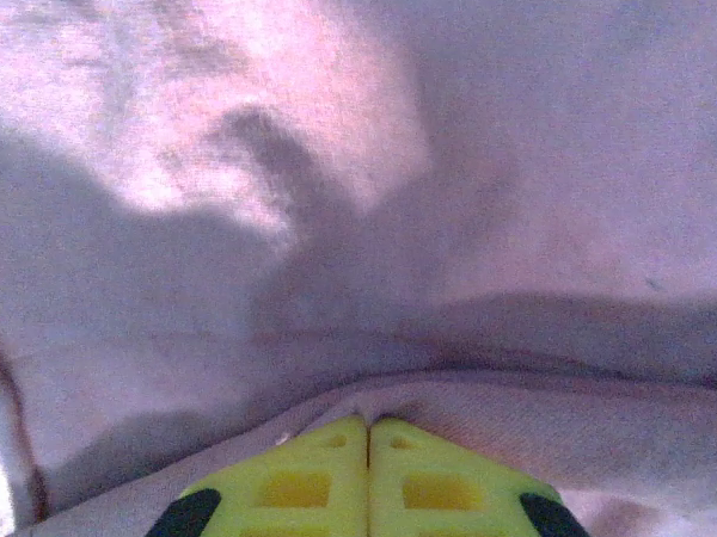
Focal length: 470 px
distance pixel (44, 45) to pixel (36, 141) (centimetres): 2
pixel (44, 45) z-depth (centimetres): 9
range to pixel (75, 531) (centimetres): 11
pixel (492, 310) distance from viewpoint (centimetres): 11
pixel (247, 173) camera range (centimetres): 10
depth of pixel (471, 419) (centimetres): 9
